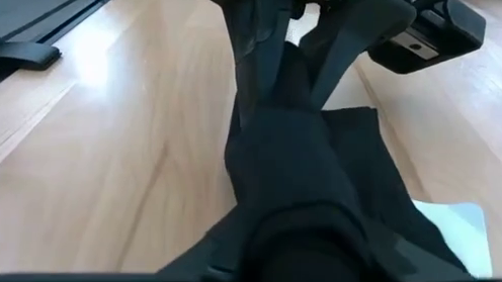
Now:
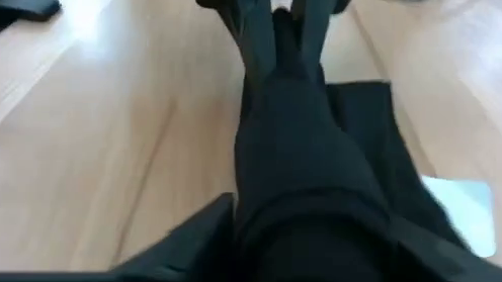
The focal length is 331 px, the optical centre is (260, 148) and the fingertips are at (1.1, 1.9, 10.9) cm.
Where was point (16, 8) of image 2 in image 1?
[17, 58]
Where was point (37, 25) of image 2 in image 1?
[36, 74]
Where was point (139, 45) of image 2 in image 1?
[134, 90]
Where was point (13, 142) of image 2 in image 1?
[3, 191]
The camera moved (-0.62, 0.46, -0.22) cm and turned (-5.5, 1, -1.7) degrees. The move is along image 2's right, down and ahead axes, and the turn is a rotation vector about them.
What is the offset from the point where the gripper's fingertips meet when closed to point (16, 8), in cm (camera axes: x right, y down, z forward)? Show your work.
In image 1: (17, 58)
Lens distortion: small
Without the rotation = (17, 58) rotated by (5.5, -1, 1.7) degrees = (3, 14)
Shift in x = 3 - 16 = -13 px
Pixels from centre = 3 - 260 = -257 px
Depth = (focal length * move right - pixels from centre * move ahead) / shift = (331 * (-0.62) - (-257) * (-0.22)) / (-13) = (-205.22 - 56.54) / (-13) = -261.76 / (-13) = 20.1 cm
Right of the camera ≈ -15.0 cm
Down from the camera ≈ -8.7 cm
Offset = (right, down, depth) - fingertips = (-15.0, -8.7, 20.1) - (1.1, 1.9, 10.9) = (-16.1, -10.6, 9.2) cm
Would closing now pinch that exact spot? no
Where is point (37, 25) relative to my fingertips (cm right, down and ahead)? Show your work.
In image 1: (36, 74)
Lens distortion: small
Without the rotation = (36, 74) rotated by (5.5, -1, 1.7) degrees = (24, 32)
Shift in x = 24 - 37 = -13 px
Pixels from centre = 24 - 260 = -236 px
Depth = (focal length * move right - pixels from centre * move ahead) / shift = (331 * (-0.62) - (-236) * (-0.22)) / (-13) = (-205.22 - 51.92) / (-13) = -257.14 / (-13) = 19.8 cm
Right of the camera ≈ -13.5 cm
Down from the camera ≈ -7.5 cm
Offset = (right, down, depth) - fingertips = (-13.5, -7.5, 19.8) - (1.1, 1.9, 10.9) = (-14.6, -9.4, 8.9) cm
Would closing now pinch that exact spot? no
